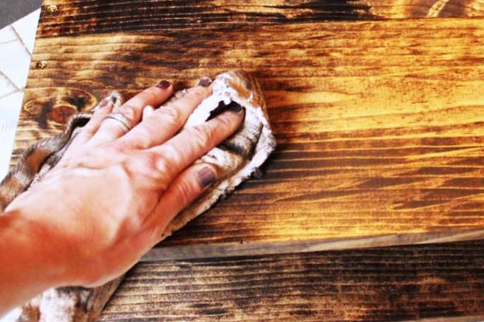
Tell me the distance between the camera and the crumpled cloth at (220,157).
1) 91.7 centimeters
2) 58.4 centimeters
2
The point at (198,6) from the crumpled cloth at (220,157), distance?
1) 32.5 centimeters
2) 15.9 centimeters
2
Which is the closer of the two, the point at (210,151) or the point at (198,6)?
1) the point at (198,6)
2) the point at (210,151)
2
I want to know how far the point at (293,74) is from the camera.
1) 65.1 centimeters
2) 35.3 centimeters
1
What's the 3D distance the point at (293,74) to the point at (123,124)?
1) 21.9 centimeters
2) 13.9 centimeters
2
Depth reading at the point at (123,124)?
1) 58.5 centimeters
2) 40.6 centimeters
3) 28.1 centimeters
1
